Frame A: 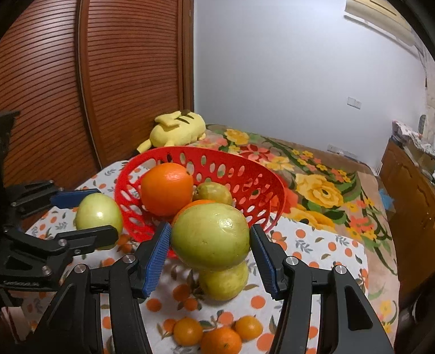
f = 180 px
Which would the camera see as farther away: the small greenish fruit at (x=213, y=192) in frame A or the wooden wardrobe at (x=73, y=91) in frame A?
The wooden wardrobe

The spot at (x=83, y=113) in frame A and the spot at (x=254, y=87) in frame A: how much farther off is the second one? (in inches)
46.6 inches

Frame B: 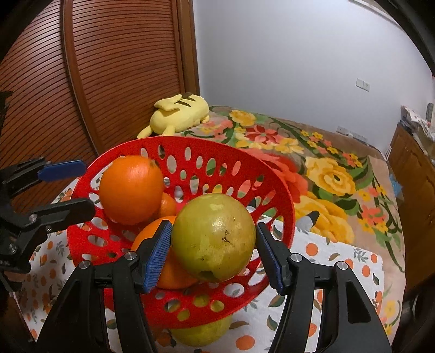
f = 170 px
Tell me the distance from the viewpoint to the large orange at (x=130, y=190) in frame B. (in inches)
6.0 inches

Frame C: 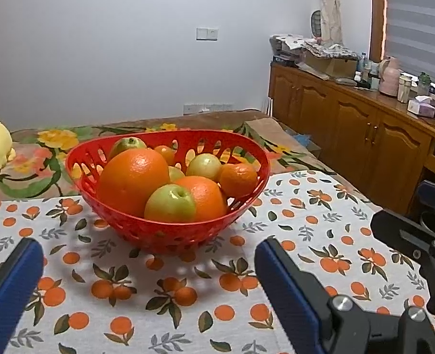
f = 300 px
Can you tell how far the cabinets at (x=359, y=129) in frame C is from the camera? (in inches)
63.5 inches

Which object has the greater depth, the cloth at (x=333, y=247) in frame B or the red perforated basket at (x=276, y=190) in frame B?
The cloth

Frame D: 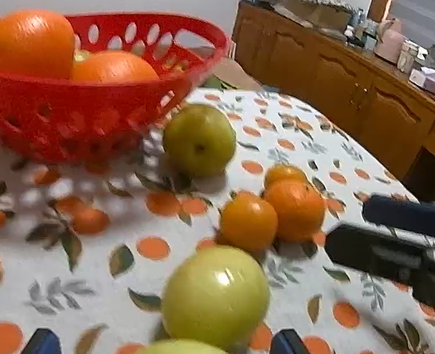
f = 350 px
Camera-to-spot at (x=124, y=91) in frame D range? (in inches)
7.5 inches

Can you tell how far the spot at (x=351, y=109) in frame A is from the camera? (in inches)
54.0 inches

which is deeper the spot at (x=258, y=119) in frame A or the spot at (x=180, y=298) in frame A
The spot at (x=258, y=119) in frame A

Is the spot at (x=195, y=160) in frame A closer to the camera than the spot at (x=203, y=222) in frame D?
No

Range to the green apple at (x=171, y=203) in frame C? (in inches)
11.0 inches

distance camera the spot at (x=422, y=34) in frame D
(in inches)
63.1 inches

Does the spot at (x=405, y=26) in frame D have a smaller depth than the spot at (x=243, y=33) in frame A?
No

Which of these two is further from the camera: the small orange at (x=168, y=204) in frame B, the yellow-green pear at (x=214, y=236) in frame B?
The small orange

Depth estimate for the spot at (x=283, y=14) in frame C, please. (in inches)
86.9 inches

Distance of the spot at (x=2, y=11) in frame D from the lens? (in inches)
61.8 inches

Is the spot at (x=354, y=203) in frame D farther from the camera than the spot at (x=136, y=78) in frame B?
No

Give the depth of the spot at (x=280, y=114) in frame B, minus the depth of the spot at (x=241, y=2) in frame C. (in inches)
-11.2 inches

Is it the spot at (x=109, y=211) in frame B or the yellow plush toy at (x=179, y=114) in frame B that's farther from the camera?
The yellow plush toy at (x=179, y=114) in frame B

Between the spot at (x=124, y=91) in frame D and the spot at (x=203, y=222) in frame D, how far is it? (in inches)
4.2 inches

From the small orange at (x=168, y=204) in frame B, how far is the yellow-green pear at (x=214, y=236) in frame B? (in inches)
5.3 inches

